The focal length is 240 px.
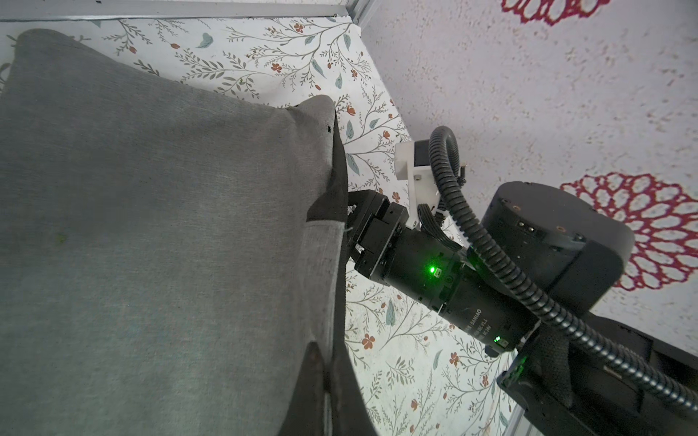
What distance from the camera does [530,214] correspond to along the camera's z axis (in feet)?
0.449

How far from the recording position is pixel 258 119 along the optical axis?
0.931 ft

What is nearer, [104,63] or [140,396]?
[140,396]

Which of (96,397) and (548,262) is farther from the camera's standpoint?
(96,397)

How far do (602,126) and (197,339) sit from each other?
0.523 metres

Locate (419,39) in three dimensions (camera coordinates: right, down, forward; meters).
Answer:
(0.155, -0.305, 0.449)

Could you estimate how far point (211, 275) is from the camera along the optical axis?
8.83 inches

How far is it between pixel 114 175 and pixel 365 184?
0.886ft

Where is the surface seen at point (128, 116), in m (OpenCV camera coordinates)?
(-0.190, -0.085, 0.224)

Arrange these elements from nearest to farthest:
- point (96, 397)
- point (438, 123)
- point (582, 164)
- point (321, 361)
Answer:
point (321, 361) < point (96, 397) < point (582, 164) < point (438, 123)

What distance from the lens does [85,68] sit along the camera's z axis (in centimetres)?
22.0

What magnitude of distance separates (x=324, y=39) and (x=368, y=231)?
33.0 cm

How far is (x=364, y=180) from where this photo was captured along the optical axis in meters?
0.350

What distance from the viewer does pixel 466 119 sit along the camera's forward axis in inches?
17.26

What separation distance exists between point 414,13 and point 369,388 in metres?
0.564

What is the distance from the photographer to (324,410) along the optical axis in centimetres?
6.7

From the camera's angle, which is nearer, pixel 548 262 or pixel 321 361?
pixel 321 361

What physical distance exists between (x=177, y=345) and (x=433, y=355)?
1.019 feet

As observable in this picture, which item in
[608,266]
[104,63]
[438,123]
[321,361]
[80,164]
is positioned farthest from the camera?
[438,123]

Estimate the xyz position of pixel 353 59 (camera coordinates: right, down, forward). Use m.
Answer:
(0.030, -0.243, 0.403)

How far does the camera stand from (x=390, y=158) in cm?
38.4

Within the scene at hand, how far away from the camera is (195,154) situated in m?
0.243

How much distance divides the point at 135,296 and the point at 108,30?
0.260 metres
